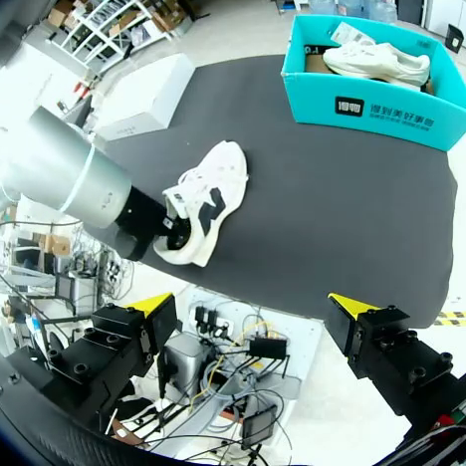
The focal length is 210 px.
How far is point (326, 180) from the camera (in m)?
0.409
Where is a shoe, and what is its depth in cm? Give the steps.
Position in the image: (207, 192)
Edge pixels: (174, 187), (226, 216)
Span in pixels = √((226 - 174)² + (216 - 187)²) = 60 px
Physical span ≈ 12.4 cm
Depth = focal length · physical span / span in pixels = 210 · 12.4 / 60 = 43.4 cm
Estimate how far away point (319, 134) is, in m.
0.429
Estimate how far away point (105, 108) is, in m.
0.629
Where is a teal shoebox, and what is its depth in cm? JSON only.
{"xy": [332, 100], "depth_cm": 33.6}
